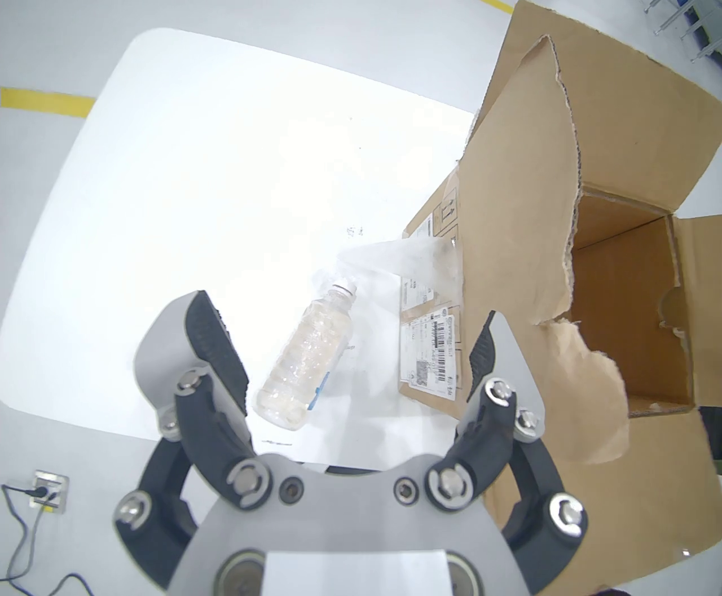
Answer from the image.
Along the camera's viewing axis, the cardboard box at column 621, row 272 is 317mm out.
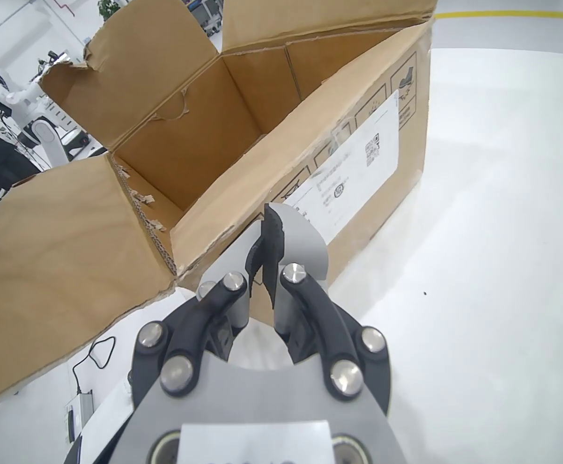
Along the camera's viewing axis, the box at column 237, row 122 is 351mm out.
